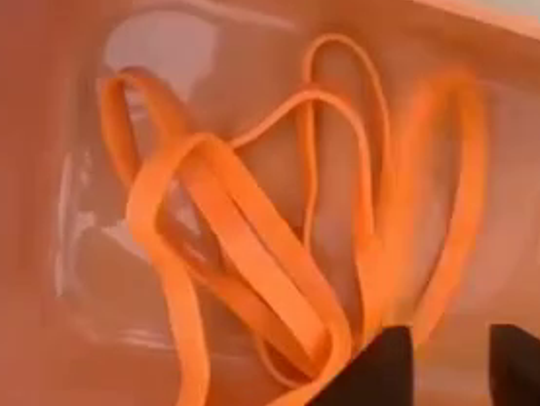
The camera's distance to pixel (158, 305) comes out to 6.0 in.
The straight-line distance between the orange basket at (342, 184) and pixel (484, 252) is 1.6 in.
The picture puts the orange basket at (342, 184) at a depth of 5.7 in.
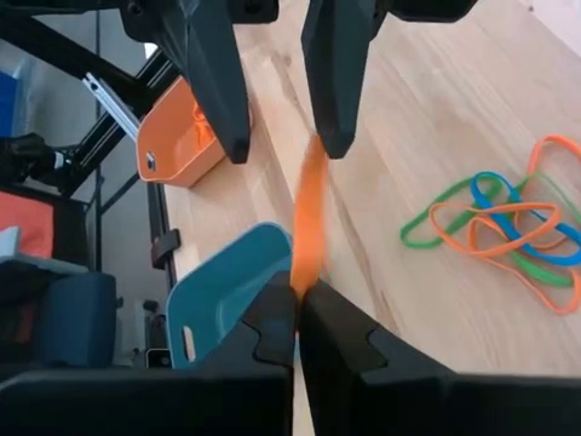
The camera's distance to pixel (235, 291) comes out to 15.3 in.
The straight-line distance between pixel (535, 240) and pixel (182, 308) is 11.5 in.
The picture puts pixel (335, 58) at a depth of 4.0 in.
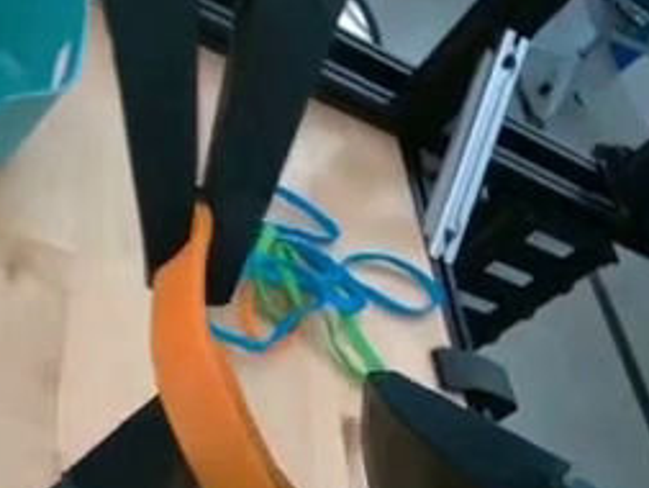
The camera's distance to pixel (391, 127) comes out to 23.8 in.
The straight-line distance between pixel (406, 312) and pixel (319, 381) is 3.7 in.
The picture puts pixel (406, 312) at a depth of 19.0 in.
